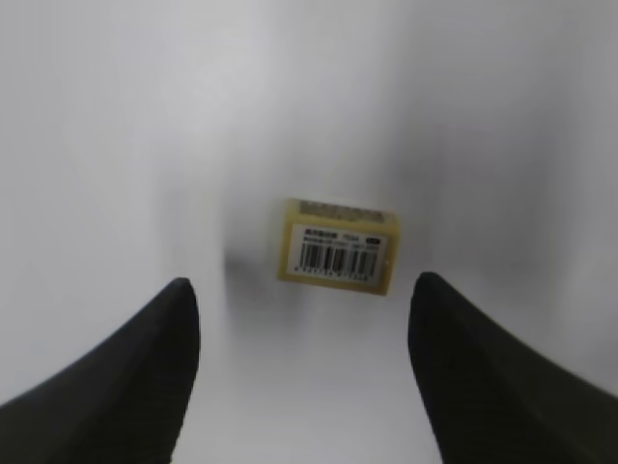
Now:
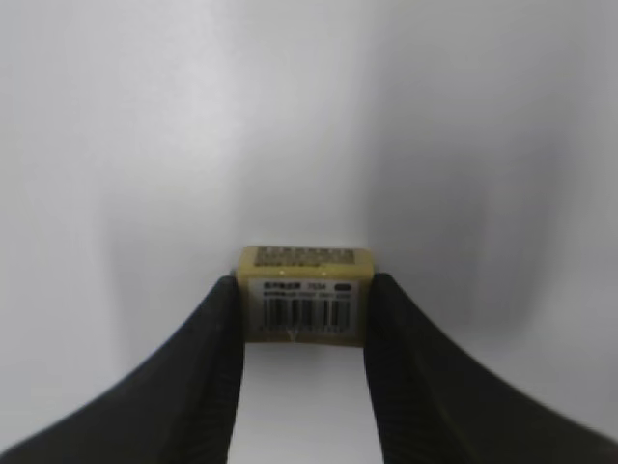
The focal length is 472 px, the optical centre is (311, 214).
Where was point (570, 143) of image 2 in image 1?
[574, 117]
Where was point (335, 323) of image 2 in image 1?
[361, 271]
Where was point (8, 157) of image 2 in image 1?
[83, 118]
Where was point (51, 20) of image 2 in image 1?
out of view
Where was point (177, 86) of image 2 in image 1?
[233, 59]
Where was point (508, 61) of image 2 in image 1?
[522, 43]
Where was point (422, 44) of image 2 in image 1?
[448, 26]
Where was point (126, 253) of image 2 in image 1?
[179, 207]
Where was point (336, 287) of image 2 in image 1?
[367, 240]
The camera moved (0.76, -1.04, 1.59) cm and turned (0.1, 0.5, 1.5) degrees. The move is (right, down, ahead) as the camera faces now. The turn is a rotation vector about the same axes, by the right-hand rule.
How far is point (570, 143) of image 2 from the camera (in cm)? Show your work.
In image 1: (574, 117)
Lens distortion: small
Without the rotation = (574, 117) rotated by (-0.1, -0.5, -1.5) degrees = (566, 112)
Parallax in y = 112 - 143 = -31 px
Pixels from centre = 112 - 214 = -102 px
Depth = (focal length * move down - pixels from centre * move ahead) / parallax = (472 * (-1.04) - (-102) * 1.59) / (-31) = (-490.88 - (-162.18)) / (-31) = -328.7 / (-31) = 10.6 cm
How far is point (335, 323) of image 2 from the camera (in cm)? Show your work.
In image 1: (361, 271)
Lens distortion: small
Without the rotation = (361, 271) rotated by (-0.1, -0.5, -1.5) degrees = (358, 271)
Parallax in y = 271 - 323 = -52 px
Pixels from centre = 271 - 214 = 57 px
Depth = (focal length * move down - pixels from centre * move ahead) / parallax = (472 * (-1.04) - 57 * 1.59) / (-52) = (-490.88 - 90.63) / (-52) = -581.51 / (-52) = 11.2 cm
